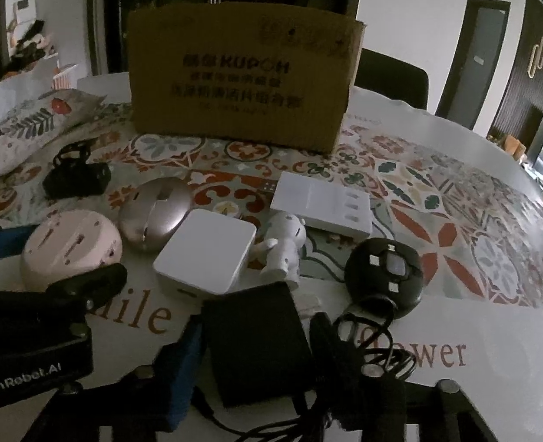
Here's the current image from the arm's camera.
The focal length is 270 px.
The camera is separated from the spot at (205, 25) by 0.19 m.
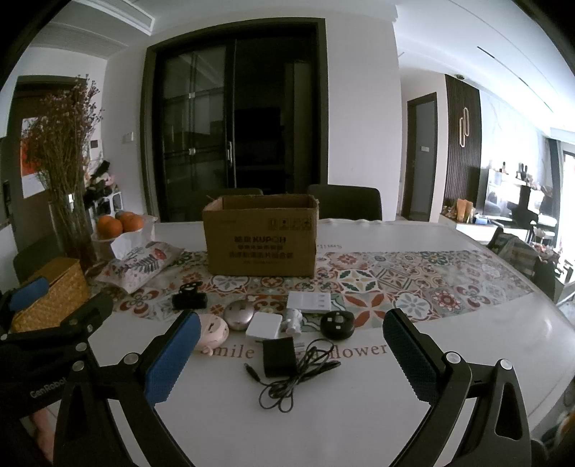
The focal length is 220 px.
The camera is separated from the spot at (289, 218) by 0.41 m.
